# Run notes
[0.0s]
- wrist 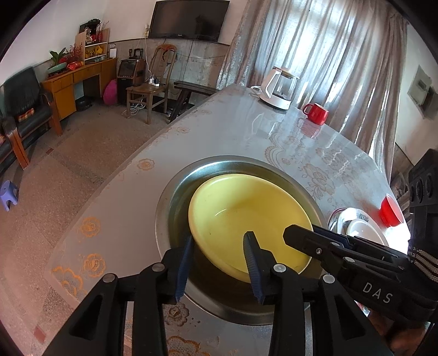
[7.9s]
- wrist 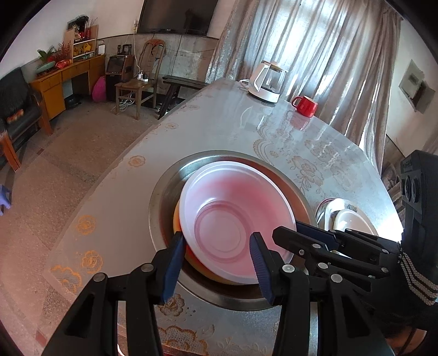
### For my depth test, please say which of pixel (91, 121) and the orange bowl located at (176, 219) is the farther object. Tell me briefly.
Looks like pixel (91, 121).

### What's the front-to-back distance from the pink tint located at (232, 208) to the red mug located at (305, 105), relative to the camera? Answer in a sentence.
My estimate is 44.0 cm.

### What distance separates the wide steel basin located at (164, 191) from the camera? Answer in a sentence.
It's 14.6 cm away.

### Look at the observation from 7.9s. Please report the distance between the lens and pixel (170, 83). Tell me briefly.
155.2 cm.

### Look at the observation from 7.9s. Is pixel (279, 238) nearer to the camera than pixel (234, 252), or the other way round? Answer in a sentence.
Pixel (279, 238) sits closer.

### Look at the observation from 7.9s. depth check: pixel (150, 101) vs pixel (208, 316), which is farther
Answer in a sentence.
I'd go with pixel (150, 101).

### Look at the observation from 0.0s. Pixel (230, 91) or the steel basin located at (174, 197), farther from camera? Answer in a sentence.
That would be pixel (230, 91).

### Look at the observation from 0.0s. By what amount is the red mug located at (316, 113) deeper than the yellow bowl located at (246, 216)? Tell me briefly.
About 43.3 cm further away.

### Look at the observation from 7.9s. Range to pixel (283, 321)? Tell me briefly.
4.5 cm.

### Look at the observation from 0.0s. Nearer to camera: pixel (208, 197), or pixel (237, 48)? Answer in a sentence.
Pixel (208, 197) is in front.

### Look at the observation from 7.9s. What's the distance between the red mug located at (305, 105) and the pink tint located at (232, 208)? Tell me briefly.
Close to 71.7 cm.

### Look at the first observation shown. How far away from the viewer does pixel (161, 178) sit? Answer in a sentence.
Pixel (161, 178) sits about 22.0 cm away.

